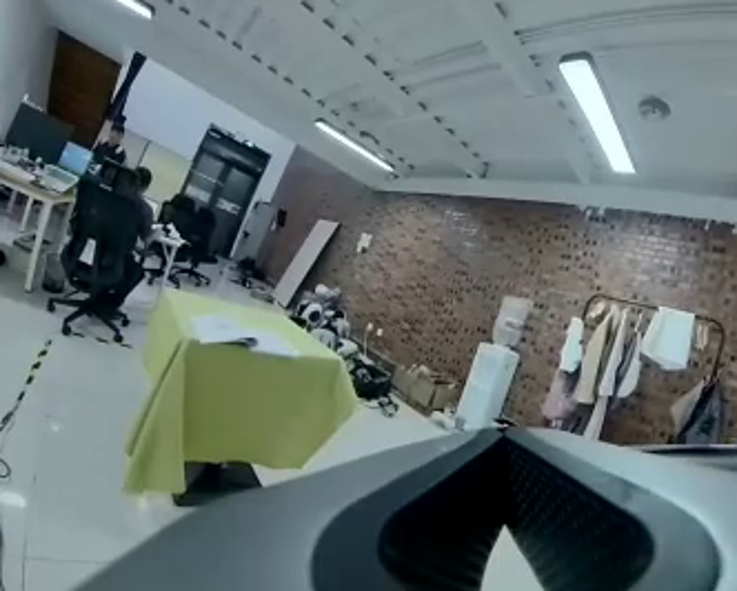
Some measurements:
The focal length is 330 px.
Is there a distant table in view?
Yes.
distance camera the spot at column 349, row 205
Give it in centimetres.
It's 633 cm away.
